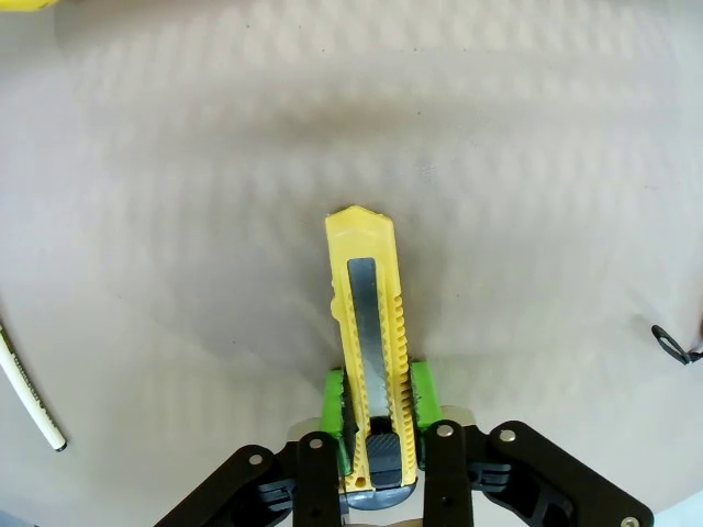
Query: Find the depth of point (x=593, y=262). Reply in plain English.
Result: The camera sees point (x=593, y=262) at a depth of 14.6 centimeters.
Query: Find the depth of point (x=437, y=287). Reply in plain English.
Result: The camera sees point (x=437, y=287) at a depth of 14.9 centimeters.
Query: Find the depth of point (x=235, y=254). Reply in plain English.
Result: The camera sees point (x=235, y=254) at a depth of 14.4 centimeters.
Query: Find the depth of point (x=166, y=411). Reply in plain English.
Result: The camera sees point (x=166, y=411) at a depth of 17.0 centimeters.
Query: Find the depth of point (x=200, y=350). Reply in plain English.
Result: The camera sees point (x=200, y=350) at a depth of 15.8 centimeters.
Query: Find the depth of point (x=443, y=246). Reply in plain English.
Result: The camera sees point (x=443, y=246) at a depth of 14.3 centimeters.
